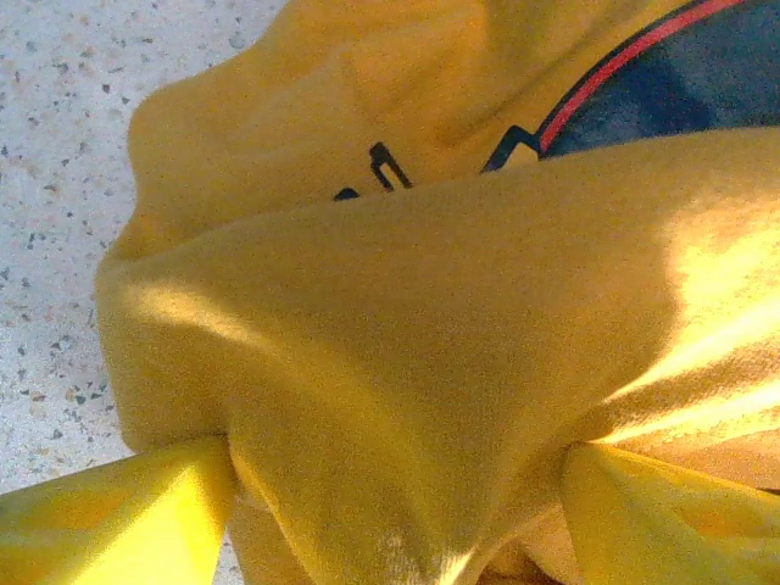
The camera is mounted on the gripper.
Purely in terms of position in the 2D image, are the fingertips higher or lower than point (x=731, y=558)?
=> In the 2D image, the fingertips appear higher than point (x=731, y=558).
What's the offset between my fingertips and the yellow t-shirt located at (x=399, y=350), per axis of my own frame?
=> Should be 0.0 in to the right, 0.9 in up and 0.3 in forward.
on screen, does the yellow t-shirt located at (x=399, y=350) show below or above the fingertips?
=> In the image, the yellow t-shirt located at (x=399, y=350) is above the fingertips.
